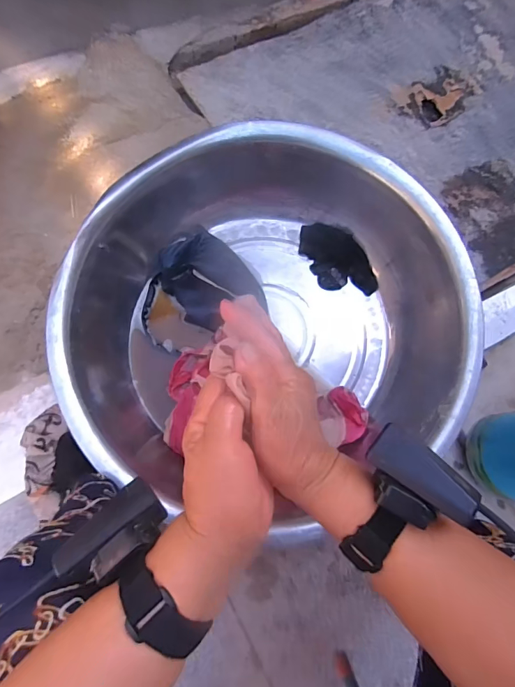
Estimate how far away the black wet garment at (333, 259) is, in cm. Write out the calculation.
Endpoints: (320, 222), (367, 296)
Physical size ≈ 17.6 cm
Apparent size = √((367 - 320)² + (296 - 222)²) = 88 px
Focal length ≈ 390 px
Distance from the camera = focal length × physical size / apparent size = 390 × 17.6 / 88 = 78.0 cm
